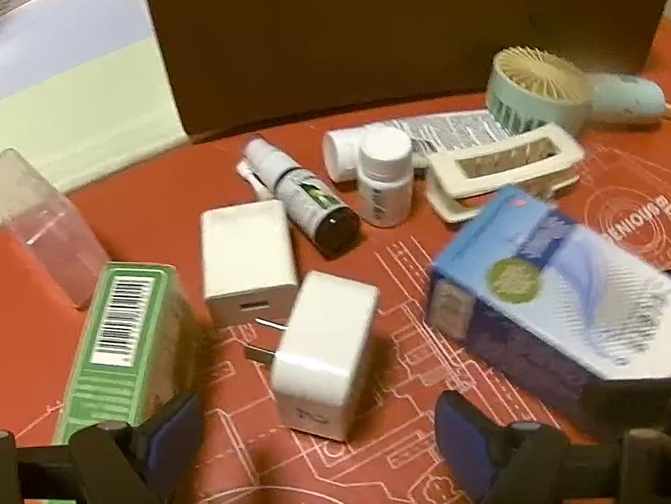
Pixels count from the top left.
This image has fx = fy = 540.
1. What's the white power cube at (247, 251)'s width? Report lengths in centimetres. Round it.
approximately 4 centimetres
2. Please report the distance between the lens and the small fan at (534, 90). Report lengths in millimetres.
approximately 278 millimetres
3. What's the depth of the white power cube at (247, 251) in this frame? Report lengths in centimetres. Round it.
approximately 24 centimetres
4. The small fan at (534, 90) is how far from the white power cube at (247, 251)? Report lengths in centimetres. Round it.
approximately 18 centimetres
